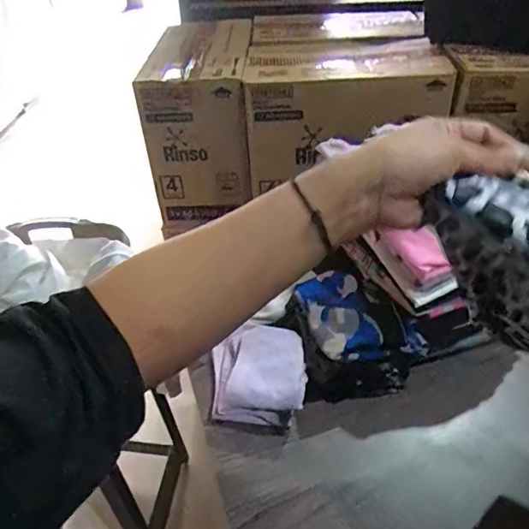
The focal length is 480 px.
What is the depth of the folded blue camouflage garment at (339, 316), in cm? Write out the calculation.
Edges: (322, 273), (364, 360)
Actual size ≈ 14.2 cm
Size in pixels = √((364 − 322)² + (360 − 273)²) = 97 px
Distance from the camera = focal length × actual size ÷ size in pixels = 480 × 14.2 ÷ 97 = 70.3 cm
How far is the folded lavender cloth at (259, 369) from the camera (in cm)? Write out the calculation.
Edges: (257, 323), (257, 425)
Actual size ≈ 14.7 cm
Size in pixels = 425 − 323 = 102 px
Distance from the camera = focal length × actual size ÷ size in pixels = 480 × 14.7 ÷ 102 = 69.2 cm
